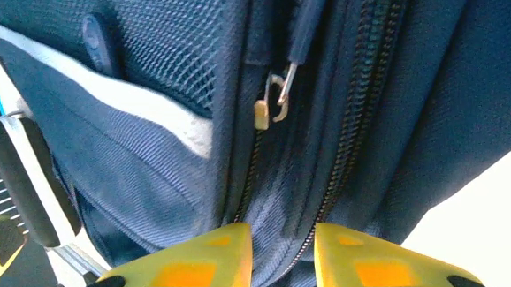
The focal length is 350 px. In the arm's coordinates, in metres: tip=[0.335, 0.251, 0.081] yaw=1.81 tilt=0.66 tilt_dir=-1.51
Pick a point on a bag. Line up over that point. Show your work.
Bag: pixel (429, 71)
Going straight down, the gripper lands at: (283, 239)
Offset right in the image ≈ 0.027 m
Offset up in the image ≈ 0.046 m
Image right, in the arm's axes = (cos(yaw), sin(yaw)) = (cos(1.81), sin(1.81)) = (-0.237, 0.972)
Image up, in the arm's axes = (-sin(yaw), cos(yaw)) = (-0.972, -0.237)
Move = offset right × image right + offset up × image up = 0.027 × (-0.237, 0.972) + 0.046 × (-0.972, -0.237) = (-0.051, 0.015) m
Goal = tip + move = (0.335, 0.251) + (-0.051, 0.015) = (0.284, 0.266) m
Length of the move = √((-0.051)² + 0.015²) = 0.053 m
Lined up already (within 0.02 m)? 0.053 ≥ 0.02, so no
